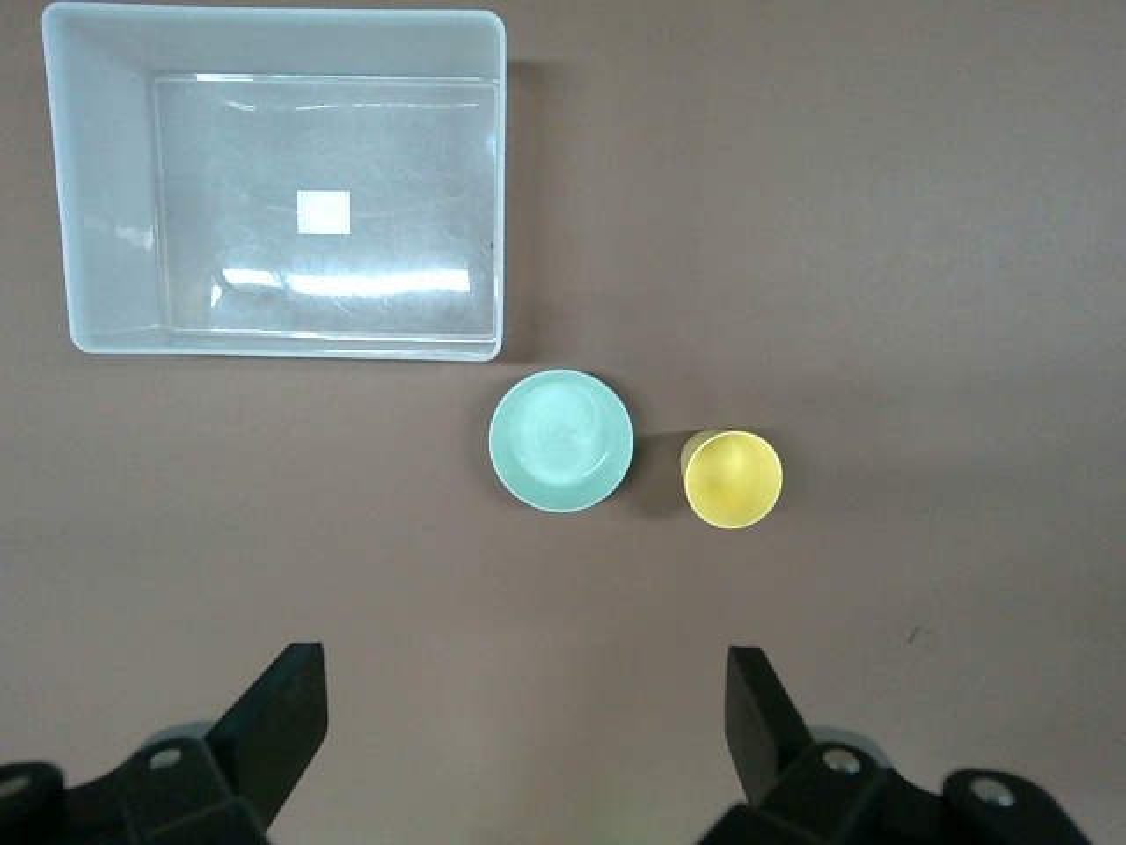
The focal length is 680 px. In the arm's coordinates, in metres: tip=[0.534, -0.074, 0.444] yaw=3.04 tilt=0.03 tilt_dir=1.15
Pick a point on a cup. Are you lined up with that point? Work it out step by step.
Cup: pixel (729, 467)
Going straight down, the gripper lands at: (561, 443)
Error right in the image ≈ 0.143 m
Error up in the image ≈ -0.019 m
Image right, in the arm's axes = (cos(yaw), sin(yaw)) = (cos(3.04), sin(3.04)) = (-0.995, 0.101)
Image up, in the arm's axes = (-sin(yaw), cos(yaw)) = (-0.101, -0.995)
Move = error right × image right + error up × image up = 0.143 × (-0.995, 0.101) + (-0.019) × (-0.101, -0.995) = (-0.140, 0.033) m
Goal = tip + move = (0.534, -0.074) + (-0.140, 0.033) = (0.394, -0.041) m
Distance to move = √((-0.140)² + 0.033²) = 0.144 m
Lined up (within 0.02 m)? 0.144 ≥ 0.02, so no
